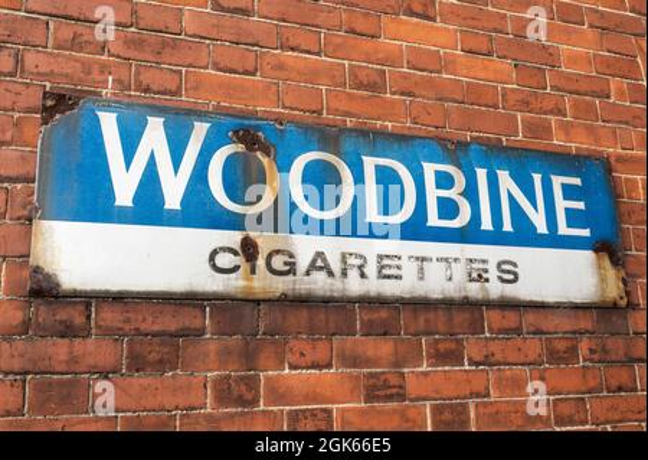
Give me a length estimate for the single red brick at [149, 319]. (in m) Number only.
0.2

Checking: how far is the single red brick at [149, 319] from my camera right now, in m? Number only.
1.9

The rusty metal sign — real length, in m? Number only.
1.2

